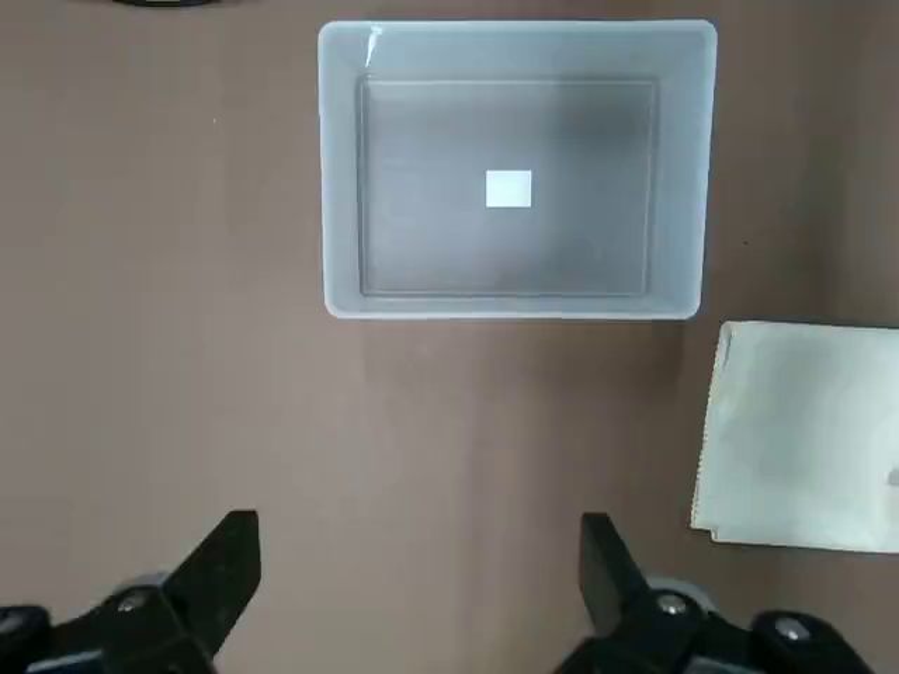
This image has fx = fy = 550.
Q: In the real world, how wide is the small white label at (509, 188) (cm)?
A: 4.6 cm
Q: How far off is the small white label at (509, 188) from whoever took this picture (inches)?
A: 21.8 in
